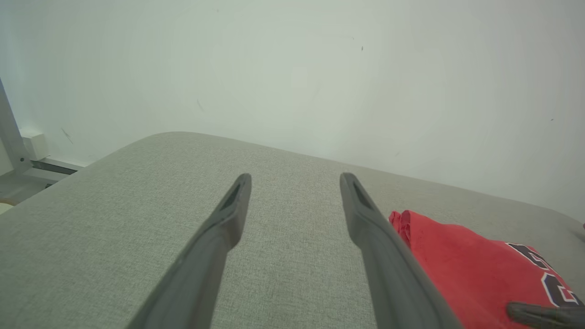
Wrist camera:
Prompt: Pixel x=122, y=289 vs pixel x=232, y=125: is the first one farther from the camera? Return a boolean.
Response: False

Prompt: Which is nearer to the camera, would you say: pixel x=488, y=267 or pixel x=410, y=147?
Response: Pixel x=488, y=267.

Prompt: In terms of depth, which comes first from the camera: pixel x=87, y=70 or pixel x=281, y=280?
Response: Pixel x=281, y=280.

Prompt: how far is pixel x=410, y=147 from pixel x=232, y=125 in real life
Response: Approximately 51.1 cm.

